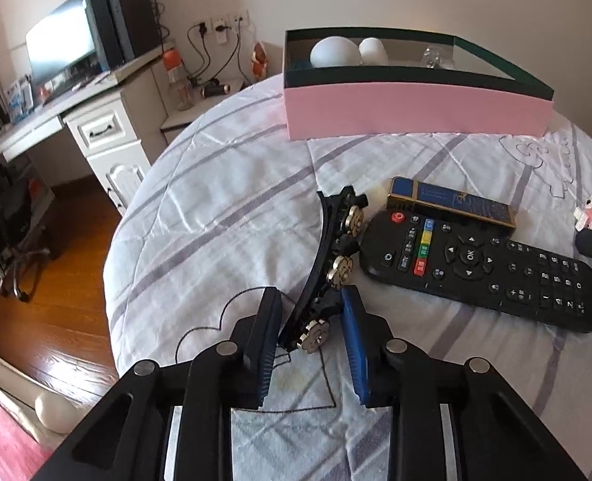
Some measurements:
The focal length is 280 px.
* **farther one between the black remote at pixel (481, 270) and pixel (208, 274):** Pixel (208, 274)
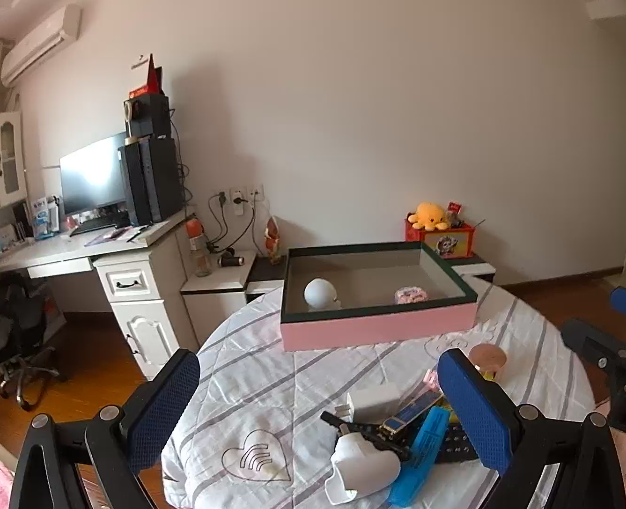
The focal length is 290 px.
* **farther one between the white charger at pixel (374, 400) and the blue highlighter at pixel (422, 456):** The white charger
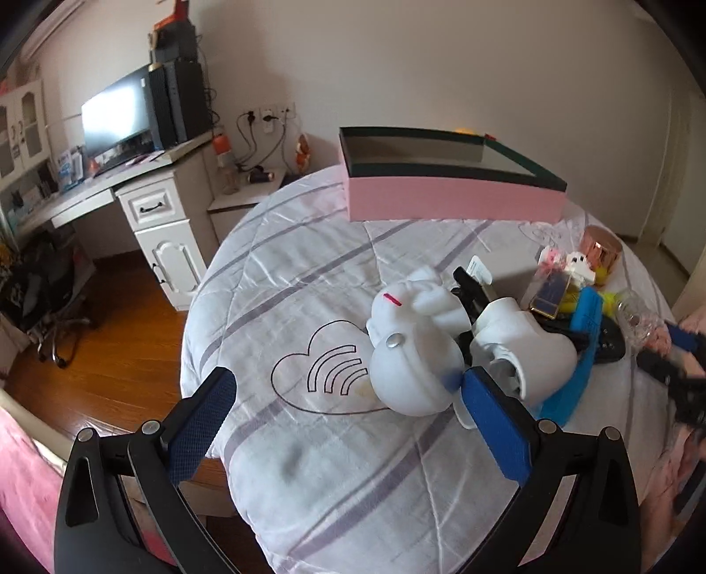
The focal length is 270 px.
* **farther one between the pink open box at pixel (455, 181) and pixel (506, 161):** Pixel (506, 161)
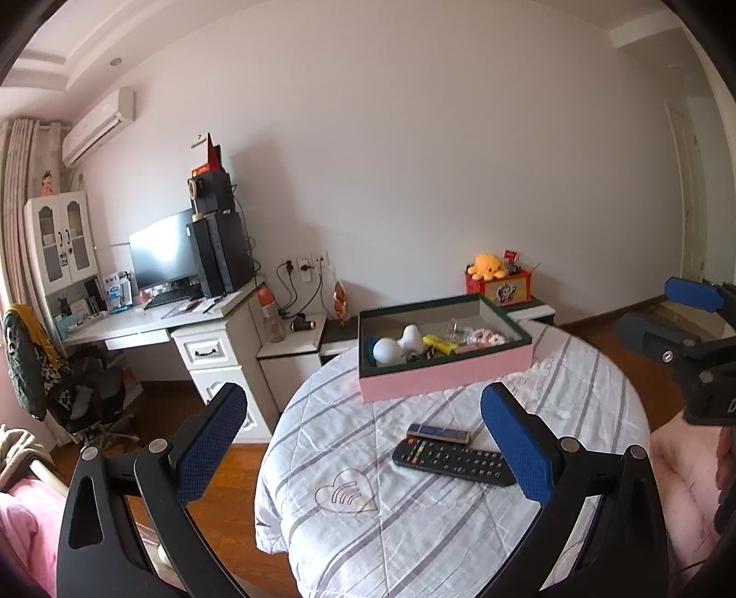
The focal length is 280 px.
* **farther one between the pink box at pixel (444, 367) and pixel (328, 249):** Pixel (328, 249)
